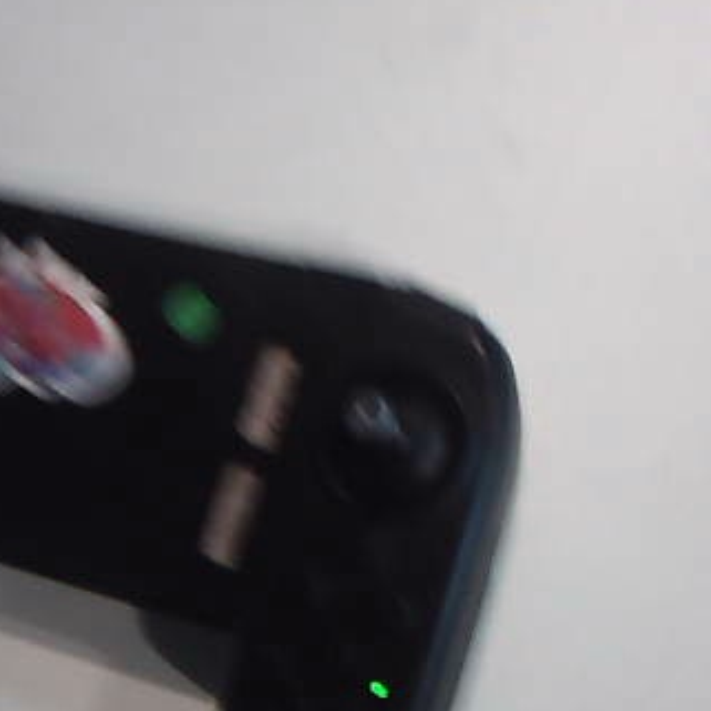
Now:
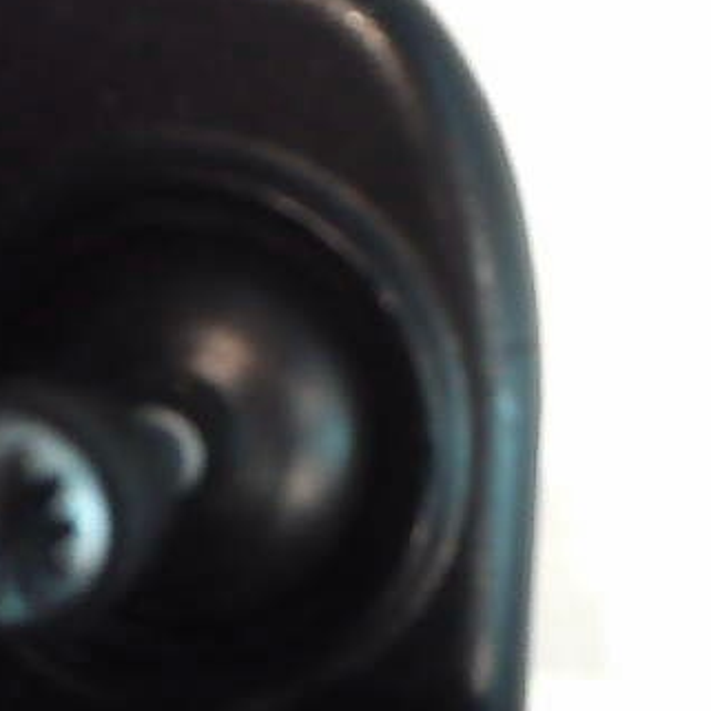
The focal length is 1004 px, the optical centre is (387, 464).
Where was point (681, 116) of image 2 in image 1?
[619, 281]
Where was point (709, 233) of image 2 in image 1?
[630, 326]
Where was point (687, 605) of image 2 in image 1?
[621, 486]
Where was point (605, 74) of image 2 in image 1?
[590, 264]
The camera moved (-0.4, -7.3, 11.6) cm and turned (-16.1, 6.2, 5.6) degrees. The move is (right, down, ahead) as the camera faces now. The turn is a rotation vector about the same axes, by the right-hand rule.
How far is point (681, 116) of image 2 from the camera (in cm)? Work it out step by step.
Match in image 1: (619, 281)
Lens distortion: small
Without the rotation = (619, 281) rotated by (16.1, -6.2, -5.6) degrees = (489, -47)
Disparity in x = 489 − 681 = -192 px
Pixels from centre = 489 − 387 = 102 px
Depth = (focal length × move right − pixels from centre × move ahead) ÷ disparity = (1004 × (-0.4) − 102 × 11.6) ÷ (-192) = (-401.6 − 1183.2) ÷ (-192) = -1584.8 ÷ (-192) = 8.3 cm
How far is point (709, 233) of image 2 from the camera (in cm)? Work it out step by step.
Match in image 1: (630, 326)
Lens distortion: small
Without the rotation = (630, 326) rotated by (16.1, -6.2, -5.6) degrees = (503, 5)
Disparity in y = 5 − 233 = -228 px
Pixels from centre = 5 − 464 = -459 px
Depth = (focal length × move down − pixels from centre × move ahead) ÷ disparity = (1004 × (-7.3) − (-459) × 11.6) ÷ (-228) = (-7329.2 − (-5324.4)) ÷ (-228) = -2004.8 ÷ (-228) = 8.8 cm
